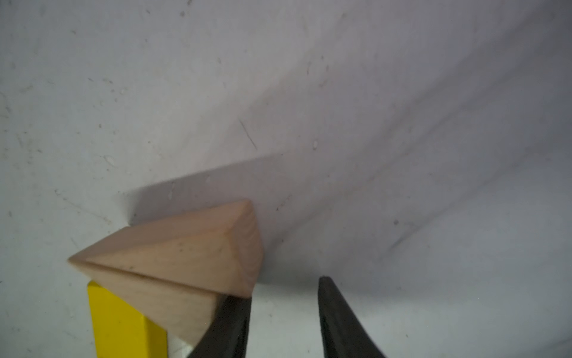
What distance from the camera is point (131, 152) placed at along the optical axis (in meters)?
0.096

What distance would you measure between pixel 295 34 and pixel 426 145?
0.070 meters

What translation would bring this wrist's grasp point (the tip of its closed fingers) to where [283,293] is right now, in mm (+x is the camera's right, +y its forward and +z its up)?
(0, 11, -7)

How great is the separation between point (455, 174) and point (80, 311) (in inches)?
8.33

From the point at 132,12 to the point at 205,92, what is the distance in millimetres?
43

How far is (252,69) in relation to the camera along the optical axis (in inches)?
3.37

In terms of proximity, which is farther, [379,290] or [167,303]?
[379,290]

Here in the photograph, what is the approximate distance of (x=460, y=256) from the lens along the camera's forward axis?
9.4 centimetres

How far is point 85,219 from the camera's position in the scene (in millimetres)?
105

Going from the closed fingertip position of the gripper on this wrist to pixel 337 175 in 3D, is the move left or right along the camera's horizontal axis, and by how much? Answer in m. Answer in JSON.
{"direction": "right", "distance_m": 0.024}

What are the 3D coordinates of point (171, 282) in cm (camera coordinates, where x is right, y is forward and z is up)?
(-4.2, 7.6, -3.8)

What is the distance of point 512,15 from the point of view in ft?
0.246

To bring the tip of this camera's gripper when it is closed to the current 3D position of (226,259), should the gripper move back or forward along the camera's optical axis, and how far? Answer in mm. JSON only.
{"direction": "back", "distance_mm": 25}

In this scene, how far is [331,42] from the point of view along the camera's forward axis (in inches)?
3.21

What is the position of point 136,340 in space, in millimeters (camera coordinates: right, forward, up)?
(-76, 104, -80)

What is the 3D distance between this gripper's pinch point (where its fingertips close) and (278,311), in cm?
2.2

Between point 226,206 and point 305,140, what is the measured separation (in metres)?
0.046

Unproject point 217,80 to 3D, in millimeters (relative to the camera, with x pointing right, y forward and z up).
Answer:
(-28, 87, 39)

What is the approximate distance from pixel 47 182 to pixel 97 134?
0.040 meters

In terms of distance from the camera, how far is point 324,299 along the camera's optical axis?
84mm

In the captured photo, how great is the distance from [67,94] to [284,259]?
0.415 ft

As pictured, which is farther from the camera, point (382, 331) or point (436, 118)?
point (382, 331)

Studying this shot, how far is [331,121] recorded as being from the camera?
87 millimetres

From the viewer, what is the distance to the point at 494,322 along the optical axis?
0.098 meters
